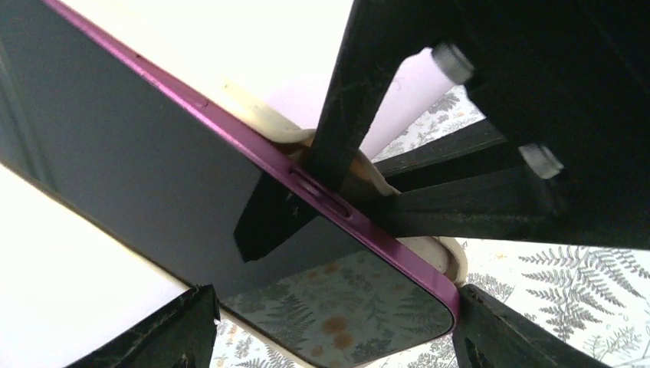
Query: fingers to the case lip located at <215, 118> how far
I need it in meters.
Result: 0.060
Query: so is the phone located at <159, 164> left of the tool tip or what
Result: yes
Query: The phone located at <159, 164> - up or down from the tool axis in the wrist image?
Result: up
